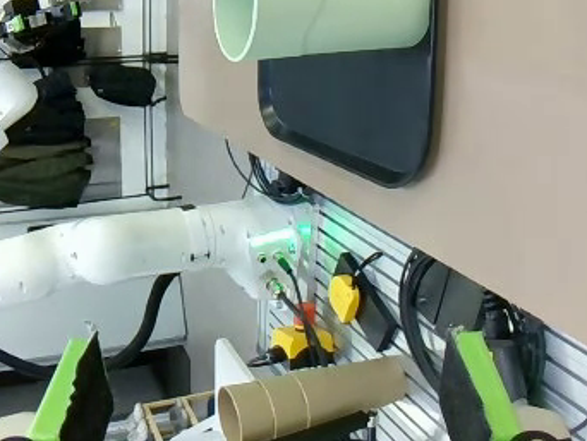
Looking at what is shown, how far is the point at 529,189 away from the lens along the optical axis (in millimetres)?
407

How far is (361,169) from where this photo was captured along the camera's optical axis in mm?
581

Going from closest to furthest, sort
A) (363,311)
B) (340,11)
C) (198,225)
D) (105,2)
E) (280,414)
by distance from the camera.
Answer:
(340,11)
(280,414)
(363,311)
(198,225)
(105,2)

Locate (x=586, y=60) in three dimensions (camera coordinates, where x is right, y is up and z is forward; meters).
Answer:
(0.183, 0.095, 0.346)

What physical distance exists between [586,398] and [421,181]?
27.7 cm

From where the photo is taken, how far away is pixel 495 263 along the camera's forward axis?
0.45 metres

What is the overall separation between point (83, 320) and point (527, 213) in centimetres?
461.5

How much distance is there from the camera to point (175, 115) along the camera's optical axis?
4.16 meters

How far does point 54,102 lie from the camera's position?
373.5 cm

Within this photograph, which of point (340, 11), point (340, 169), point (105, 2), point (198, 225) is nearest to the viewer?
point (340, 11)

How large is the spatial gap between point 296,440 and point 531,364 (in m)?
0.30

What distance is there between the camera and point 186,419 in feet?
11.54

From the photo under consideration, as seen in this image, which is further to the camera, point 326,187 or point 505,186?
point 326,187

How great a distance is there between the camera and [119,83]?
12.619ft

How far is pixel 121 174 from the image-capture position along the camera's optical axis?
4303 millimetres

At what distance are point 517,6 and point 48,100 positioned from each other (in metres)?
3.80

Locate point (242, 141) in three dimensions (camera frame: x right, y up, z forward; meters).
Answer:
(-0.072, 0.112, 0.876)

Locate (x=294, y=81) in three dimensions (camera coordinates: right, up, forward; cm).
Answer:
(0.2, 16.0, 70.4)

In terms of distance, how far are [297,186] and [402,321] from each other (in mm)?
317

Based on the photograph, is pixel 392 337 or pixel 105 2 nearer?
pixel 392 337

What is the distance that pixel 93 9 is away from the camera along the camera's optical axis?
3909mm

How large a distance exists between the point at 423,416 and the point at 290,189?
0.43m

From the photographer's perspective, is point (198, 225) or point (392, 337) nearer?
point (392, 337)
